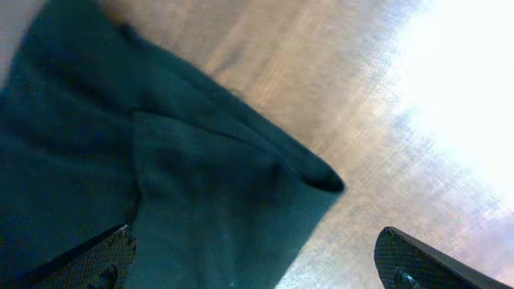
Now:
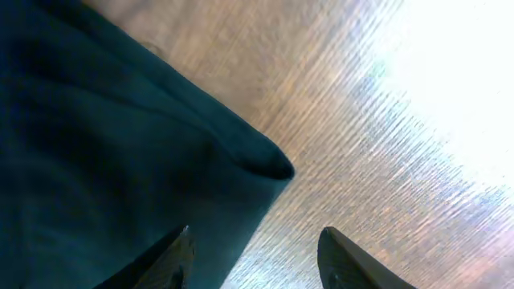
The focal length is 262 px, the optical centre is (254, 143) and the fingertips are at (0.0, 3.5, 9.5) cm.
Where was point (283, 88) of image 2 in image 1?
[336, 121]
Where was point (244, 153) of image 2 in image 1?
[304, 170]
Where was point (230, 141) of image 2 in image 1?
[293, 161]
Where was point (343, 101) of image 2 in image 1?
[386, 131]
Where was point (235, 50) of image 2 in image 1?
[299, 92]
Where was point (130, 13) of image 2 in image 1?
[221, 68]
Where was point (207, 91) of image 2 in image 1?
[276, 123]
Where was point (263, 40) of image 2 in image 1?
[321, 85]
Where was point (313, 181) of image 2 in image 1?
[360, 194]
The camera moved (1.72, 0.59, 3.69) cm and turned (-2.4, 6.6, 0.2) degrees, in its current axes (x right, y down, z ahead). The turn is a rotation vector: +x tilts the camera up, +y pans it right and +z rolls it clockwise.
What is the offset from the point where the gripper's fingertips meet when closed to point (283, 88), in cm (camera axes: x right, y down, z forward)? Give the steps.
In image 1: (336, 121)
Lens distortion: small
Without the rotation = (336, 121) rotated by (2.4, -6.6, -0.2) degrees = (304, 110)
Disparity in y = 110 - 88 = 22 px
Pixels from centre = 110 - 143 = -33 px
Depth = (focal length * move down - pixels from centre * move ahead) / disparity = (262 * 0.59 - (-33) * 3.69) / 22 = (154.58 - (-121.77)) / 22 = 276.35 / 22 = 12.6 cm
Right of the camera = (x - centre x) * depth / focal length = (283 - 254) * 12.6 / 262 = 1.4 cm
Down from the camera = (y - centre y) * depth / focal length = (88 - 143) * 12.6 / 262 = -2.6 cm
From the fingertips = (right, down, depth) - fingertips = (1.4, -2.6, 12.6) - (0.0, 3.5, 9.5) = (1.4, -6.1, 3.1) cm
Would the fingertips close on that exact spot? no
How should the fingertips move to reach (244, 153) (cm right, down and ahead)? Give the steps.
In image 1: (304, 170)
Lens distortion: small
Without the rotation = (304, 170) rotated by (2.4, -6.6, -0.2) degrees = (273, 158)
Disparity in x = 273 - 244 = 29 px
Pixels from centre = 273 - 254 = 19 px
Depth = (focal length * move right - pixels from centre * move ahead) / disparity = (262 * 1.72 - 19 * 3.69) / 29 = (450.64 - 70.11) / 29 = 380.53 / 29 = 13.1 cm
Right of the camera = (x - centre x) * depth / focal length = (244 - 254) * 13.1 / 262 = -0.5 cm
Down from the camera = (y - centre y) * depth / focal length = (153 - 143) * 13.1 / 262 = 0.5 cm
From the fingertips = (right, down, depth) - fingertips = (-0.5, 0.5, 13.1) - (0.0, 3.5, 9.5) = (-0.5, -3.0, 3.6) cm
Would the fingertips close on that exact spot? no
